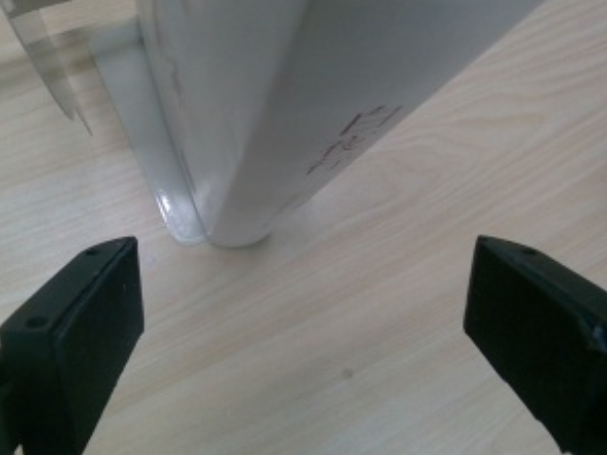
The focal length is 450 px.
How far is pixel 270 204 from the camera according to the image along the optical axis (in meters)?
0.169

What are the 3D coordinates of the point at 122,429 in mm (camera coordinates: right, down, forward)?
(-92, 103, 217)

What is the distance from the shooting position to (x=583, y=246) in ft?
1.035

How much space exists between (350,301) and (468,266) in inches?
3.20

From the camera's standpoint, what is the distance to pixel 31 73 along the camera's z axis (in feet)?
0.777

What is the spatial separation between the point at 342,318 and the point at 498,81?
0.198m

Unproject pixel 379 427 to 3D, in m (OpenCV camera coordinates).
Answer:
(0.042, 0.113, 0.254)

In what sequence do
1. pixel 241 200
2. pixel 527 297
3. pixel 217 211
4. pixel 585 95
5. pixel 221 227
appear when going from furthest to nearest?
pixel 585 95 → pixel 221 227 → pixel 217 211 → pixel 241 200 → pixel 527 297

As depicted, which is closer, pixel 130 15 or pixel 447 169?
pixel 130 15

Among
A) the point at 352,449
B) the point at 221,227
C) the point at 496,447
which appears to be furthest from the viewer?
the point at 496,447

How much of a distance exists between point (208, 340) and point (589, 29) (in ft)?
1.157

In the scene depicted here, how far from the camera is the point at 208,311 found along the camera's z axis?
239 mm

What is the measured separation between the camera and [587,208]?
0.322 m

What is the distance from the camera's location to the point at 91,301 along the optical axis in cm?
7.2

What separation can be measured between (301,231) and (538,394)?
0.188 metres

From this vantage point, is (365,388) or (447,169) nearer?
(365,388)

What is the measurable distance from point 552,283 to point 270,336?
184mm

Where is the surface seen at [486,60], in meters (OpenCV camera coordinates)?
(0.125, -0.115, 0.322)

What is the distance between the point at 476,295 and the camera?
0.099 meters

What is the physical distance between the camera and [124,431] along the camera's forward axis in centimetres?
21.7

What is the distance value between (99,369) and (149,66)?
22.3 centimetres

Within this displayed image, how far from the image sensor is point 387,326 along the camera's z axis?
0.874 ft
